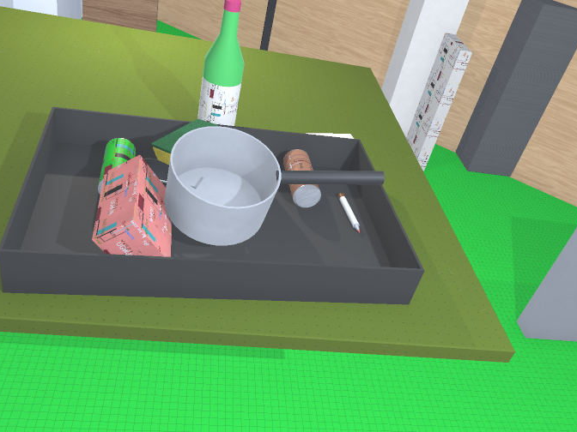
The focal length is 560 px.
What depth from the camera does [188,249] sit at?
899 millimetres

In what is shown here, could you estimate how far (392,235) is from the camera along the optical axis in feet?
3.179

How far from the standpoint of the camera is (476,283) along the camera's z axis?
98.4 cm

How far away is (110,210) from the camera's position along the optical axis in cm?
79.8

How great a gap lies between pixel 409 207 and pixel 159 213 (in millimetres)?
529

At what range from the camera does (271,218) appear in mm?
1010

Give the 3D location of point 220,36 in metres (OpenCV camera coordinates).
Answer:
(-0.126, -0.333, 1.035)

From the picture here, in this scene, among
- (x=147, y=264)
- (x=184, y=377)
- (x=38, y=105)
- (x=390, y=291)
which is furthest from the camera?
(x=184, y=377)

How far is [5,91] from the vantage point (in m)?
1.183

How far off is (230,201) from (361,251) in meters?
0.247

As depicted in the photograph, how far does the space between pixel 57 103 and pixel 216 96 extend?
1.209 ft

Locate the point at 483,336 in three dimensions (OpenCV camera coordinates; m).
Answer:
(0.308, 0.190, 0.879)

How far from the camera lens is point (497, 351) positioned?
2.829 feet

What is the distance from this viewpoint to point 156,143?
99.9 centimetres

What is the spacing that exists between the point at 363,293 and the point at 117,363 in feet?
3.810

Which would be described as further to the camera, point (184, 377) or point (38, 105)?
point (184, 377)

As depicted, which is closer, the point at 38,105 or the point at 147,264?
the point at 147,264

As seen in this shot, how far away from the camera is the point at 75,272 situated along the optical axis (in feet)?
2.480

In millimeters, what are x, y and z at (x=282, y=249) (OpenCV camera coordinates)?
(-9, 57, 945)

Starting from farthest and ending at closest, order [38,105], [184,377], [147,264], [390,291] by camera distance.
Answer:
[184,377] > [38,105] > [390,291] > [147,264]

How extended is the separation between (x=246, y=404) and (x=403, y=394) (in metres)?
0.539

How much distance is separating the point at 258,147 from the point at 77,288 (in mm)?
349
